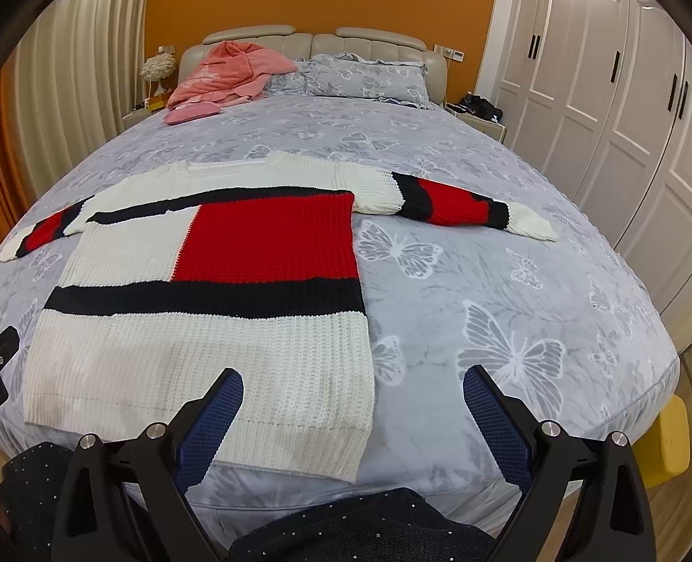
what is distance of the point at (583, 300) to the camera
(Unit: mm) Approximately 323 millimeters.
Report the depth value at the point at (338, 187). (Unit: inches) Approximately 17.7 inches.
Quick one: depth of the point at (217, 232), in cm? Approximately 33.0 centimeters.
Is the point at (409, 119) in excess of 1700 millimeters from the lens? No.
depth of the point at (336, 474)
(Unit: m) Approximately 0.151 meters.
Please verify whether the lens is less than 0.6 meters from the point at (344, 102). No.
